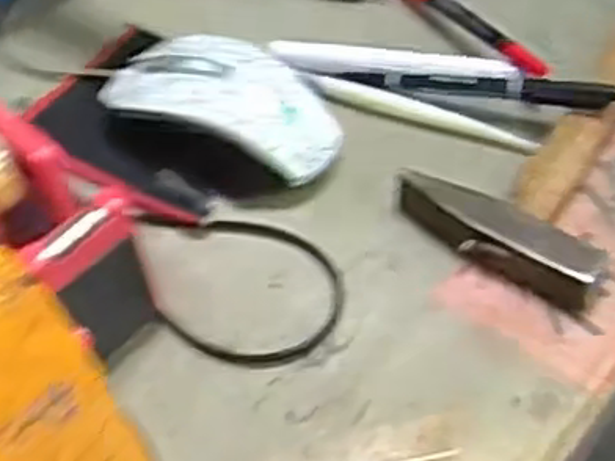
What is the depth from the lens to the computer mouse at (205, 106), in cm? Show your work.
Edge pixels: (116, 67), (331, 169)
True size across the view ≈ 11.2 cm
Apparent size = √((331 - 116)² + (169 - 67)²) = 238 px
Focal length ≈ 1030 px
Depth = focal length · true size / apparent size = 1030 · 11.2 / 238 = 48.5 cm
